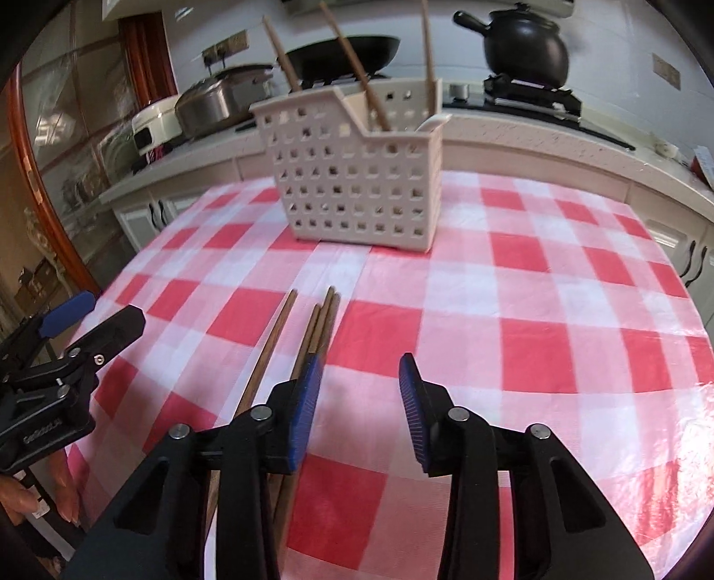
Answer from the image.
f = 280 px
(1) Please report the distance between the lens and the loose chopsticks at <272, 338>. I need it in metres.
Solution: 0.189 metres
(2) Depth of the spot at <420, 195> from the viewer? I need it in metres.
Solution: 0.201 metres
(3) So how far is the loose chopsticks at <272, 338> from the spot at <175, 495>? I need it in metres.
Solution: 0.151 metres
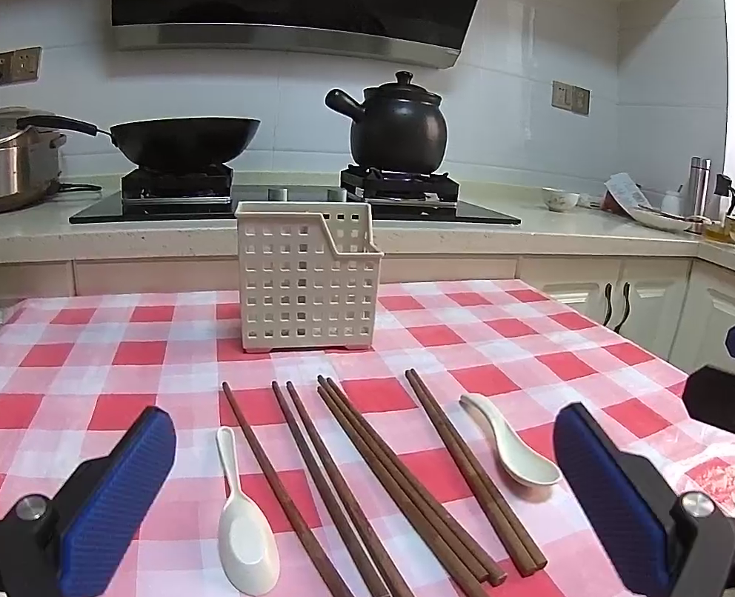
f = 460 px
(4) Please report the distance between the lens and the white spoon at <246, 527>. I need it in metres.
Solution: 0.224 metres
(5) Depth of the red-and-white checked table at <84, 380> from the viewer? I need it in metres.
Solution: 0.371 metres
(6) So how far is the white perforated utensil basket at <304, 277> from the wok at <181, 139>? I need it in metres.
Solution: 0.459 metres
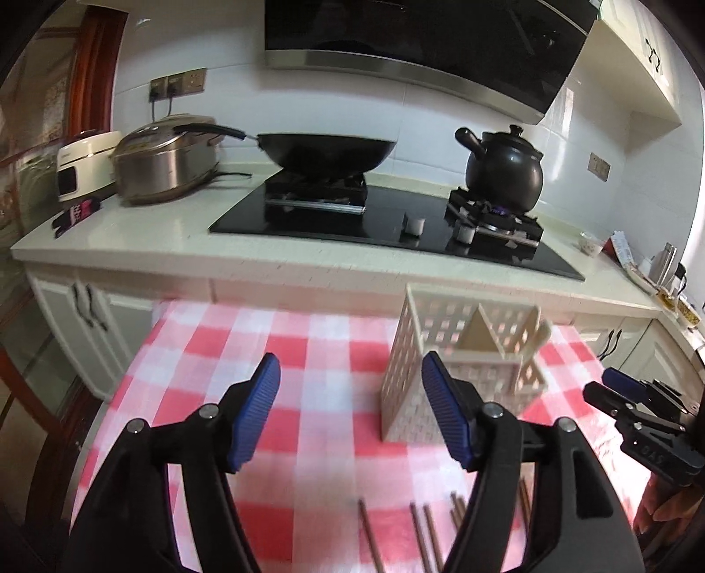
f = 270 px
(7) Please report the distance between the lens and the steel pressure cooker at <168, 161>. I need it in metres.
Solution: 0.470 metres
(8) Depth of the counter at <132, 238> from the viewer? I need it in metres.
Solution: 0.360 metres
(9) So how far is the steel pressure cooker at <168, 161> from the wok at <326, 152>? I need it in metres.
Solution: 0.380 metres
